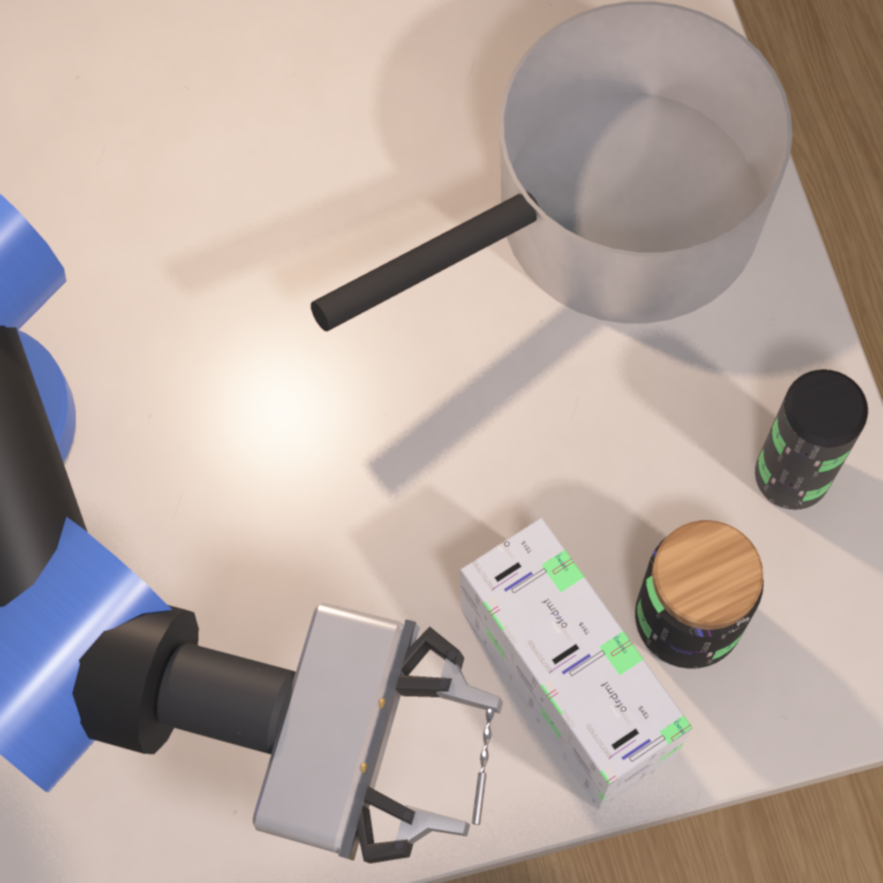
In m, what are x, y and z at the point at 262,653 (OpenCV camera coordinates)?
(-0.122, 0.144, 1.209)

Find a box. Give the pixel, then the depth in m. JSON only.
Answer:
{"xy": [571, 663], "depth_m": 1.104}

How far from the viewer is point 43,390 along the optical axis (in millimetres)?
1242

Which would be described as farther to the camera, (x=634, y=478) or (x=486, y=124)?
(x=486, y=124)

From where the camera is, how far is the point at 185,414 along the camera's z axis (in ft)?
4.171

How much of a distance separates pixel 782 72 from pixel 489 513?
1.036 metres

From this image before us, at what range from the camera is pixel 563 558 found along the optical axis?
1128 mm

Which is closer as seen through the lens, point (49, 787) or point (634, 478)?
point (49, 787)

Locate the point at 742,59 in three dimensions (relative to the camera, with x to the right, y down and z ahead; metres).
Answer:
(0.212, -0.269, 1.255)

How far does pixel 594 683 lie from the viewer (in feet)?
3.606

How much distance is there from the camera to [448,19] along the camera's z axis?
1.383m

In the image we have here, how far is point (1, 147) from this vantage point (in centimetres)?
135.0

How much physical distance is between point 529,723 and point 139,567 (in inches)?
11.41

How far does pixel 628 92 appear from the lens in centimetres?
135.2

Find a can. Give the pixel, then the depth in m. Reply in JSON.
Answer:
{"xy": [811, 438], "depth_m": 1.117}

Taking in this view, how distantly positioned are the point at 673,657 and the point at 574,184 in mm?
371

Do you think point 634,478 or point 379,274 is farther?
point 634,478

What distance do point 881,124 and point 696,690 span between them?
3.505 ft

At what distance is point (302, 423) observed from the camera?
1.267m
